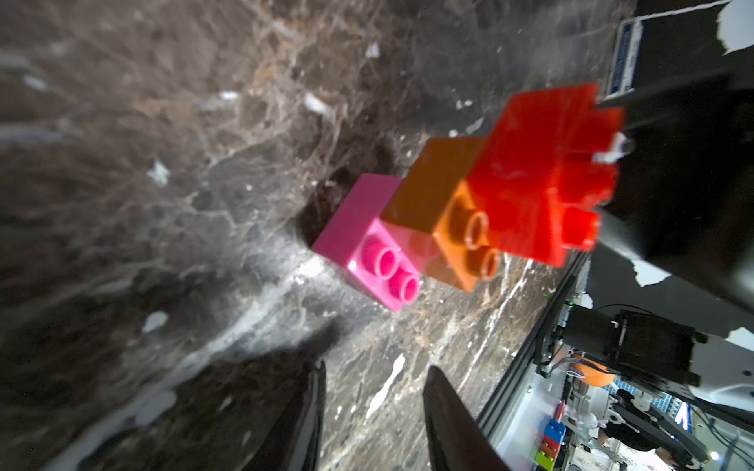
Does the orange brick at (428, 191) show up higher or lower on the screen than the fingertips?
higher

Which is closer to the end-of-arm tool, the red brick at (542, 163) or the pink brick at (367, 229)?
the pink brick

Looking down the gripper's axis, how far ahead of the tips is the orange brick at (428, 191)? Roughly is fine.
roughly 8 millimeters

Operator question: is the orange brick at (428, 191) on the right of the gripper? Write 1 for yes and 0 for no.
1

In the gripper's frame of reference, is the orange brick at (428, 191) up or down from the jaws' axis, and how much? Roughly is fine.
up by 63 millimeters

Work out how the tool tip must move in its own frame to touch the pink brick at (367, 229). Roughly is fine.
left by 1 millimeter, up by 53 millimeters and forward by 6 millimeters

